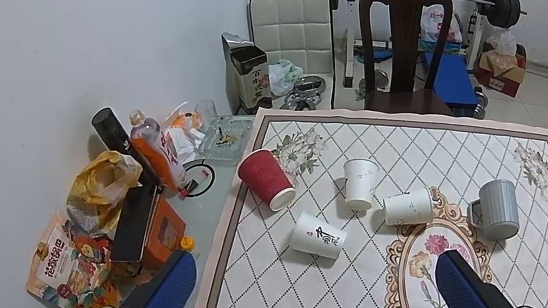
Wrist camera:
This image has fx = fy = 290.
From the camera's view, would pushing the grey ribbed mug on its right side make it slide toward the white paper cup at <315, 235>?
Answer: yes
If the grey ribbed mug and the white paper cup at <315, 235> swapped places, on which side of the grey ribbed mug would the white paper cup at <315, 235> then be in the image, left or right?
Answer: right
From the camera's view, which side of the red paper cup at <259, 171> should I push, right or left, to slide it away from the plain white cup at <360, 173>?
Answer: right
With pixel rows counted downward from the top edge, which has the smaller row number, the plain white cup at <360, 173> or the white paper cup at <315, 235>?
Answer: the plain white cup
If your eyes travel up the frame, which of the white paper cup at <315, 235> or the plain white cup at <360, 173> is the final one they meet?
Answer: the plain white cup
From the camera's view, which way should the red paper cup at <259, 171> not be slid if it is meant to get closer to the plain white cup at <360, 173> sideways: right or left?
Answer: left
